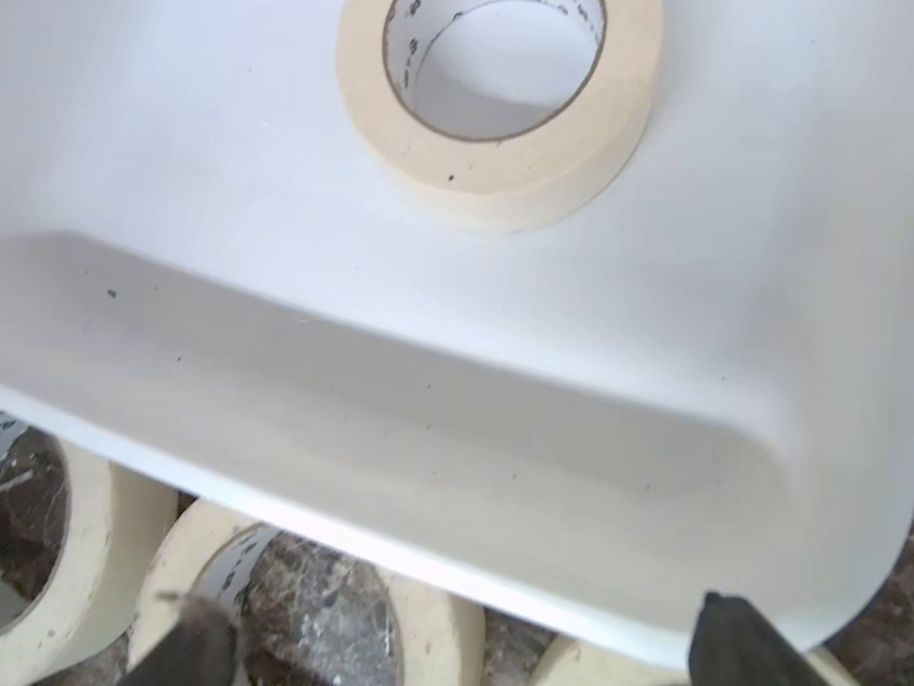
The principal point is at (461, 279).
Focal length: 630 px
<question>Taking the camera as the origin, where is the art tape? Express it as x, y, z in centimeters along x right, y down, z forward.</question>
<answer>1.0, -2.5, 20.8</answer>
